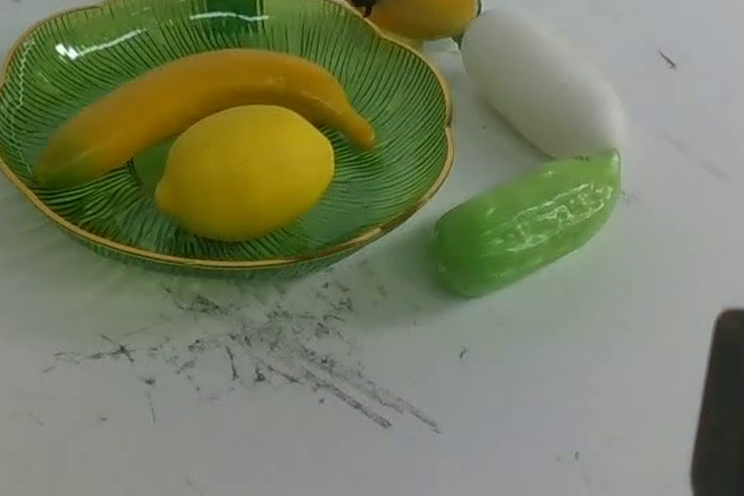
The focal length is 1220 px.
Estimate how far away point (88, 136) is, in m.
0.632
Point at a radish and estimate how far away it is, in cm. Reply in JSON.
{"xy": [540, 83], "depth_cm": 68.7}
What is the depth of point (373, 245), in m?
0.641
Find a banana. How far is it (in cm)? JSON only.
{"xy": [208, 83], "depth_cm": 66.0}
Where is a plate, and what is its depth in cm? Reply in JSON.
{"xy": [94, 46], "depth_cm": 71.7}
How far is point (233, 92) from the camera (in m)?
0.662
